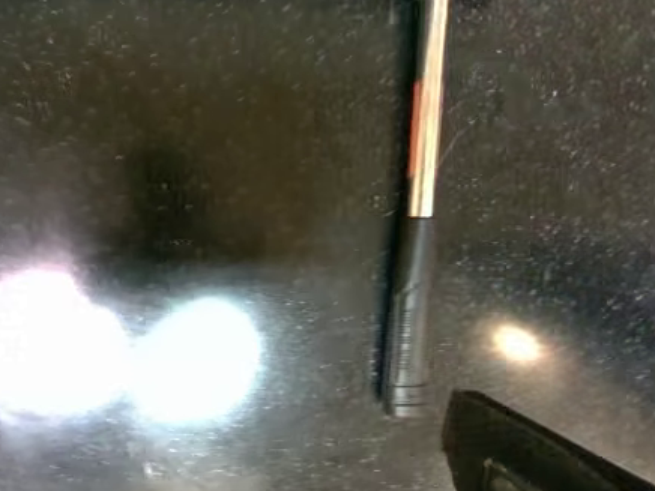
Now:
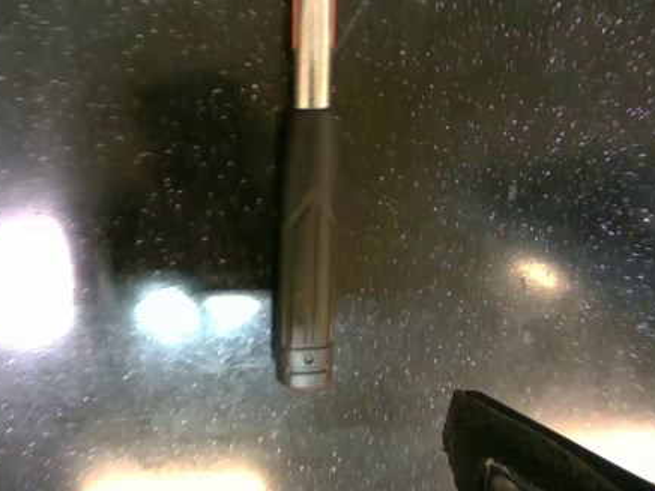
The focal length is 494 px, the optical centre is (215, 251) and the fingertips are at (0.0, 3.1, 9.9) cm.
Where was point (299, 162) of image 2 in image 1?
[412, 252]
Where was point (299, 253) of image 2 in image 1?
[408, 314]
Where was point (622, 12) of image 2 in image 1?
[614, 159]
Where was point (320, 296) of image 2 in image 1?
[420, 348]
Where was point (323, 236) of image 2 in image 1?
[426, 304]
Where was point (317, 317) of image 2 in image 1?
[418, 363]
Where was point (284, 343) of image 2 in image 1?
[391, 382]
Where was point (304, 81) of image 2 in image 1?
[415, 196]
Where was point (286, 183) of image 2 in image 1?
[400, 265]
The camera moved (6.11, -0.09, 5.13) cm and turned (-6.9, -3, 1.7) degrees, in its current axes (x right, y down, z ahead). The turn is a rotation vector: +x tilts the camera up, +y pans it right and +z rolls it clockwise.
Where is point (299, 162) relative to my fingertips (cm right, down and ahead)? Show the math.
In image 1: (412, 252)
Lens distortion: small
Corrected for the turn = (412, 252) rotated by (6.9, 3, -1.7) degrees = (443, 185)
Parallax in x = 443 - 299 = 144 px
Pixels from centre = 443 - 215 = 228 px
Depth = (focal length * move right - pixels from centre * move ahead) / parallax = (494 * 6.11 - 228 * 5.13) / 144 = (3018.34 - 1169.64) / 144 = 1848.7 / 144 = 12.8 cm
Right of the camera = (x - centre x) * depth / focal length = (299 - 215) * 12.8 / 494 = 2.2 cm
Down from the camera = (y - centre y) * depth / focal length = (162 - 251) * 12.8 / 494 = -2.3 cm
Offset = (right, down, depth) - fingertips = (2.2, -2.3, 12.8) - (0.0, 3.1, 9.9) = (2.2, -5.4, 2.9) cm
Between the fingers? no
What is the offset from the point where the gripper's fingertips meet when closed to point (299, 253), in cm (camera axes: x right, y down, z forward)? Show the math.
In image 1: (408, 314)
Lens distortion: small
Corrected for the turn = (408, 314) rotated by (6.9, 3, -1.7) degrees = (438, 249)
Parallax in x = 438 - 299 = 139 px
Pixels from centre = 438 - 215 = 223 px
Depth = (focal length * move right - pixels from centre * move ahead) / parallax = (494 * 6.11 - 223 * 5.13) / 139 = (3018.34 - 1143.99) / 139 = 1874.35 / 139 = 13.5 cm
Right of the camera = (x - centre x) * depth / focal length = (299 - 215) * 13.5 / 494 = 2.3 cm
Down from the camera = (y - centre y) * depth / focal length = (253 - 251) * 13.5 / 494 = 0.1 cm
Offset = (right, down, depth) - fingertips = (2.3, 0.1, 13.5) - (0.0, 3.1, 9.9) = (2.3, -3.0, 3.6) cm
Between the fingers? no
